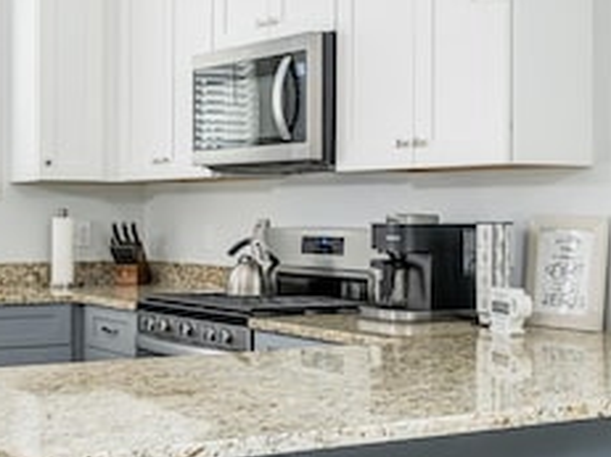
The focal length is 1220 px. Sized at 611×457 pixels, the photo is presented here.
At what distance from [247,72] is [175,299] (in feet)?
2.65

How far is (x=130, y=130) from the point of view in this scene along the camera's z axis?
16.4 feet

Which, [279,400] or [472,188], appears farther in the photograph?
[472,188]

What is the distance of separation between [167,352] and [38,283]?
1360 millimetres

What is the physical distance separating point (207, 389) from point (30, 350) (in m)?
2.62

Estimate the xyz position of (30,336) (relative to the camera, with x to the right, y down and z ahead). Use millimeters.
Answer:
(-1059, 418, 4617)

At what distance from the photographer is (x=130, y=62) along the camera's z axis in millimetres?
4987

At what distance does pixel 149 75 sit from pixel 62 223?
77 centimetres

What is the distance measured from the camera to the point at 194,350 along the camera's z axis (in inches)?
155

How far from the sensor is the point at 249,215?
4.90m

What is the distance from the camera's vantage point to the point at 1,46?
16.9ft

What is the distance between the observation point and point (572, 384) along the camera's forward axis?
93.1 inches

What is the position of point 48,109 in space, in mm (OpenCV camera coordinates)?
(-1054, -492, 4962)

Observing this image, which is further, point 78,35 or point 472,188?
point 78,35

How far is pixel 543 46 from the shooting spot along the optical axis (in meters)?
3.42

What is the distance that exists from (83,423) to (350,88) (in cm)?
223

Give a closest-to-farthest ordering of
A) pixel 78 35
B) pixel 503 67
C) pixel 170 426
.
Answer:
pixel 170 426
pixel 503 67
pixel 78 35

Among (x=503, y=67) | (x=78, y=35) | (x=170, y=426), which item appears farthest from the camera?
(x=78, y=35)

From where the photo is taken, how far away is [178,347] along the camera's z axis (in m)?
4.02

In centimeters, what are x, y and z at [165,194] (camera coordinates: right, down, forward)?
(-63, -15, 544)

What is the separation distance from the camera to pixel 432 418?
193 cm

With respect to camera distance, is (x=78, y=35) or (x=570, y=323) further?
(x=78, y=35)

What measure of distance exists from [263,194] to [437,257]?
4.21ft
